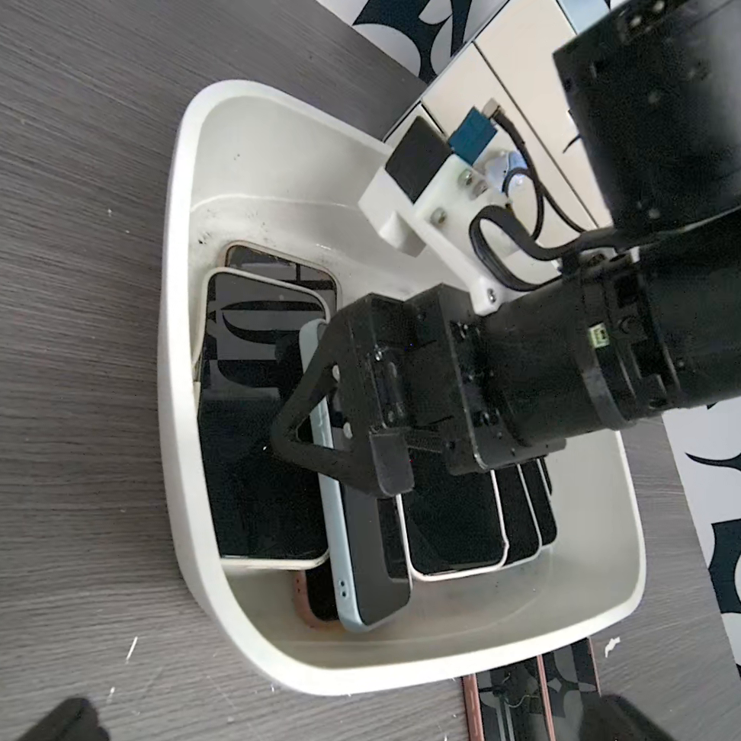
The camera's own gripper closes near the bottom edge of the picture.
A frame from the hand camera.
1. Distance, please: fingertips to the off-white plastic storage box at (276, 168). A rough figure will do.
~291 millimeters
